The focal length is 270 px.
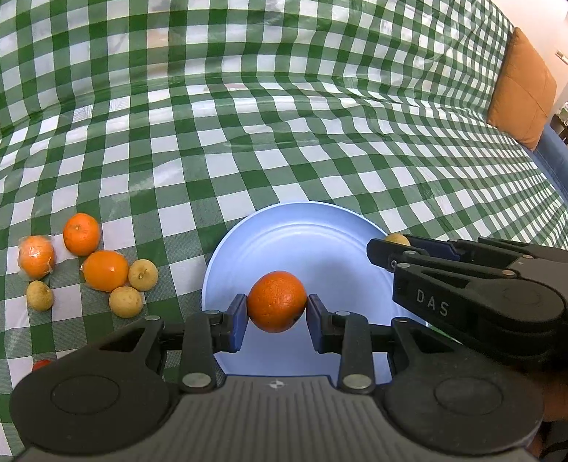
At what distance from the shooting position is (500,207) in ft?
1.44

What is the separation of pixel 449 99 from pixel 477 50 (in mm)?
226

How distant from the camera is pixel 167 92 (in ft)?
1.16

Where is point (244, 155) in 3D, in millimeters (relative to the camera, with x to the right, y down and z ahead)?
(-47, -90, 316)

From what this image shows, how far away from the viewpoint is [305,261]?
255 mm

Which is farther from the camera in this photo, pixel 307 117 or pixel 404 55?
pixel 404 55

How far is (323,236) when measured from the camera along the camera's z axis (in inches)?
10.70

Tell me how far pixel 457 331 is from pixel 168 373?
19.0 cm

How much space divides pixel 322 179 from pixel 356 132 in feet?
0.47

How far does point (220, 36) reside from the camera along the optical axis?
0.34m

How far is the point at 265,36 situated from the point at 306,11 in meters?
0.09

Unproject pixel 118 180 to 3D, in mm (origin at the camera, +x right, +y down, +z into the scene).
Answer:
(-179, -55, 253)

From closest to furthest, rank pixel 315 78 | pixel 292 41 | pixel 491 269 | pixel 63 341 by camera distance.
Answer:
1. pixel 491 269
2. pixel 63 341
3. pixel 292 41
4. pixel 315 78

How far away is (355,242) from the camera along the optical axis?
0.28 meters

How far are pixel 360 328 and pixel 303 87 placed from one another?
454mm

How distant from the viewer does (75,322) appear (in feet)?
0.57

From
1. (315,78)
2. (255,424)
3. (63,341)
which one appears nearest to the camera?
(255,424)

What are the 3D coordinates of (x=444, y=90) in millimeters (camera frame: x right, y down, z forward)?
(453, -393, 592)

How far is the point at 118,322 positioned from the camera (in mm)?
187

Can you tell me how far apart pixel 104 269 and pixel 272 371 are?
0.16 metres

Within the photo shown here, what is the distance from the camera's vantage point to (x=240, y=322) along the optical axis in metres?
0.12

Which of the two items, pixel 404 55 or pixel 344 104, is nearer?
pixel 344 104

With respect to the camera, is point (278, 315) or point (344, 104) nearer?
point (278, 315)
